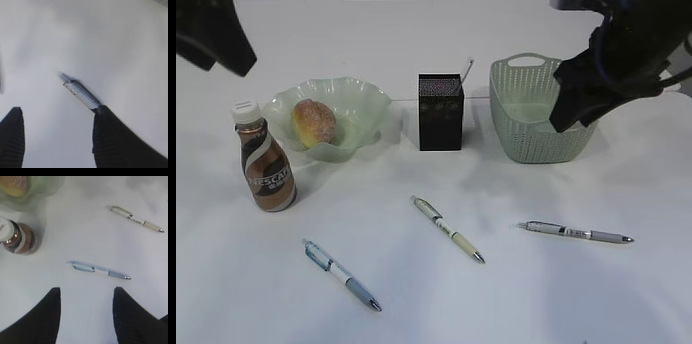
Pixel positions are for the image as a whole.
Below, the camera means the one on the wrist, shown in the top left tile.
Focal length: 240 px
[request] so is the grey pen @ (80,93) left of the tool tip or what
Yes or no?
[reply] No.
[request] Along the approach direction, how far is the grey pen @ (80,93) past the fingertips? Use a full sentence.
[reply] Moving straight along its axis, the tool tip reaches the level of the grey pen @ (80,93) after 13.9 centimetres.
